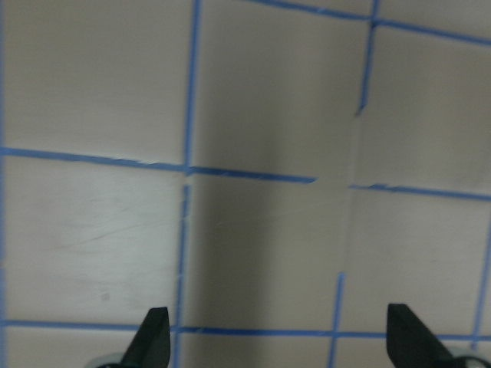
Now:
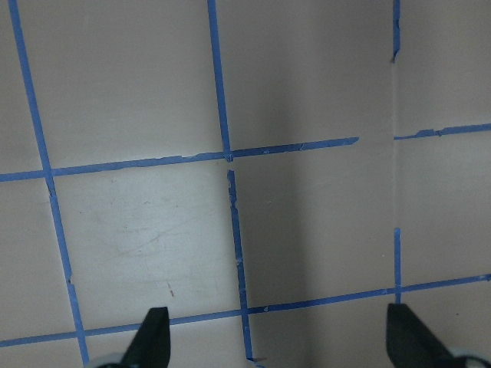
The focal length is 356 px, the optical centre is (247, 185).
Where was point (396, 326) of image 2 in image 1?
on the gripper
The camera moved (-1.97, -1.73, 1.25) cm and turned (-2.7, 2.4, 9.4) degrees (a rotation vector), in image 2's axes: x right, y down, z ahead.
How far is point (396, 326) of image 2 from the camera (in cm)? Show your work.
In image 1: it moves with the camera, so can't triangulate
Estimated depth ≈ 13.5 cm
